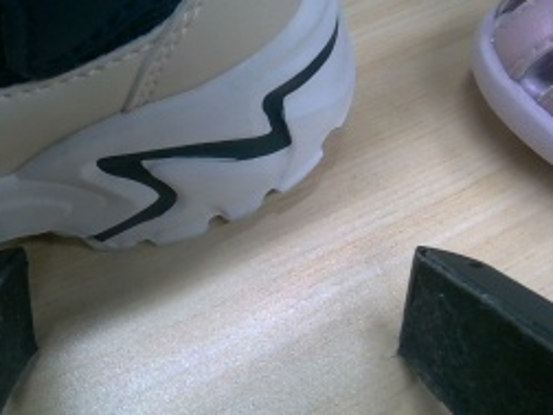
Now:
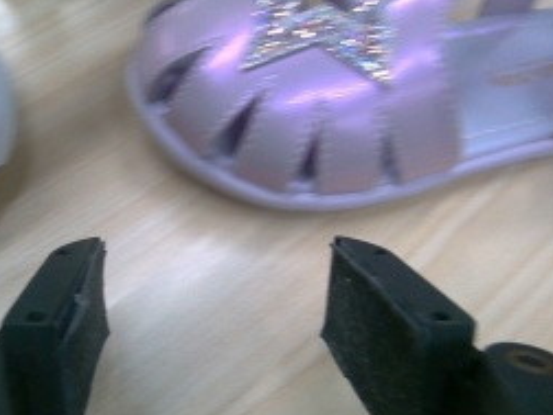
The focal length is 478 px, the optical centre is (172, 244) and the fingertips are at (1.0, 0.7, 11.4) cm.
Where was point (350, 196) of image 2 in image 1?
out of view
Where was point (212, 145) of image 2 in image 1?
out of view
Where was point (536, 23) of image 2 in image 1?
out of view
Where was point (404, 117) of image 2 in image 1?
out of view
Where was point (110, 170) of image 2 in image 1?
[429, 153]
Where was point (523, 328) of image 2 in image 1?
out of view
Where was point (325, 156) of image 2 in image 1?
out of view
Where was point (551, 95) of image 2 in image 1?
out of view
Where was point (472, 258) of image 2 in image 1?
out of view
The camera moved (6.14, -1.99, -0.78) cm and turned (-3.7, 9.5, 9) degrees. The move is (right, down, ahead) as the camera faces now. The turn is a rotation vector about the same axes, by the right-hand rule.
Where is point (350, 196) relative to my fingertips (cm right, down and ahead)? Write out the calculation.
Same point in image 1: out of view, so can't triangulate
Estimated depth ≈ 12.9 cm
Right of the camera = (x - centre x) * depth / focal length = (350 - 172) * 12.9 / 478 = 4.8 cm
Down from the camera = (y - centre y) * depth / focal length = (196 - 244) * 12.9 / 478 = -1.3 cm
From the fingertips = (right, down, depth) - fingertips = (4.8, -1.3, 12.9) - (1.0, 0.7, 11.4) = (3.8, -2.0, 1.5) cm
Between the fingers? no
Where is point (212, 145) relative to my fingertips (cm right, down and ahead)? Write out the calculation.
Same point in image 1: out of view, so can't triangulate
Estimated depth ≈ 12.3 cm
Right of the camera = (x - centre x) * depth / focal length = (212 - 172) * 12.3 / 478 = 1.0 cm
Down from the camera = (y - centre y) * depth / focal length = (145 - 244) * 12.3 / 478 = -2.5 cm
From the fingertips = (right, down, depth) - fingertips = (1.0, -2.5, 12.3) - (1.0, 0.7, 11.4) = (0.0, -3.2, 0.9) cm
Between the fingers? no
